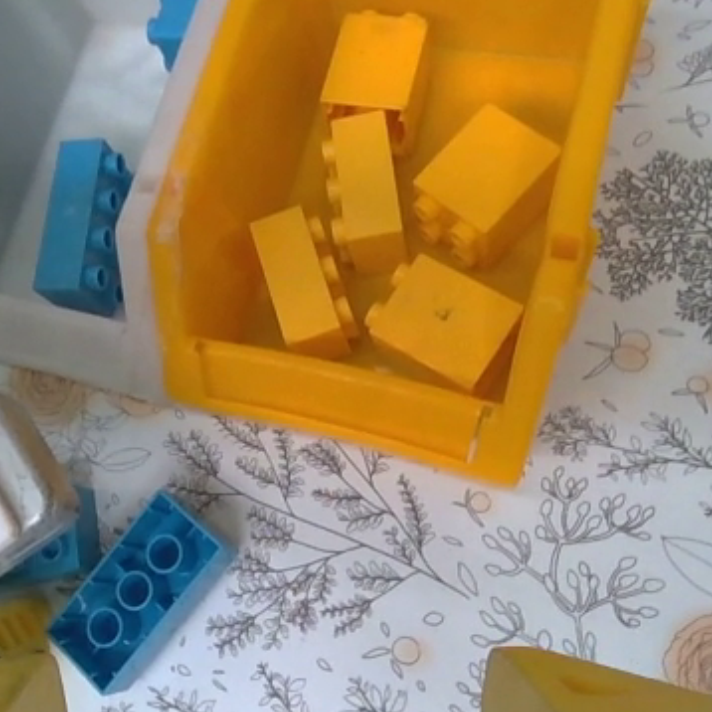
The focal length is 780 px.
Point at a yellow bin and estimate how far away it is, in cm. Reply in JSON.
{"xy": [530, 2], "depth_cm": 27.1}
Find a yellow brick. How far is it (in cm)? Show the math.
Pixel: (442, 321)
Opposite edges: (392, 294), (498, 349)
Span in pixels = sqrt((498 - 392)^2 + (349 - 294)^2) = 119 px
Real span: about 3.8 cm
Depth = focal length * real span / span in pixels = 780 * 3.8 / 119 = 24.9 cm
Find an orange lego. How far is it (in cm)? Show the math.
Pixel: (486, 183)
Opposite edges: (434, 242), (537, 134)
Span in pixels = sqrt((537 - 434)^2 + (242 - 134)^2) = 149 px
Real span: about 4.8 cm
Depth = focal length * real span / span in pixels = 780 * 4.8 / 149 = 25.1 cm
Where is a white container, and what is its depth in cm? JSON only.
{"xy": [26, 54], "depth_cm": 32.5}
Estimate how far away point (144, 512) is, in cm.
26.9
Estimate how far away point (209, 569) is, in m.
0.265
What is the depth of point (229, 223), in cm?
26.0
